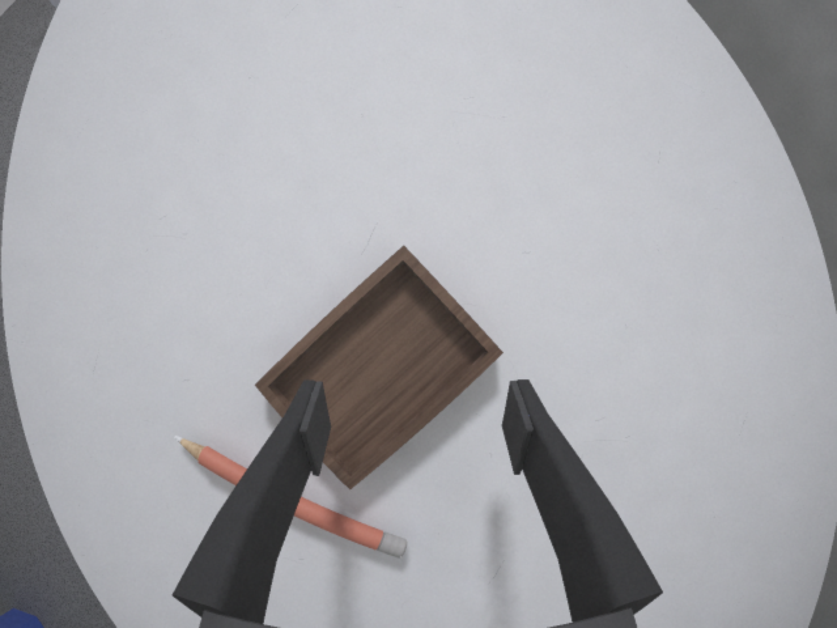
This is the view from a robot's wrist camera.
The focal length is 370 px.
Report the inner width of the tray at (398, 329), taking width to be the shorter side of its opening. approximately 5.4 centimeters
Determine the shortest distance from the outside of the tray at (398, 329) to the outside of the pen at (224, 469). approximately 1.9 centimeters
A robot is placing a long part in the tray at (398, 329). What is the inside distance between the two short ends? approximately 8.1 centimeters
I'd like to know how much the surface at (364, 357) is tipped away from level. approximately 0°
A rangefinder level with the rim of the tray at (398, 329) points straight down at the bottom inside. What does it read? approximately 0.8 centimeters
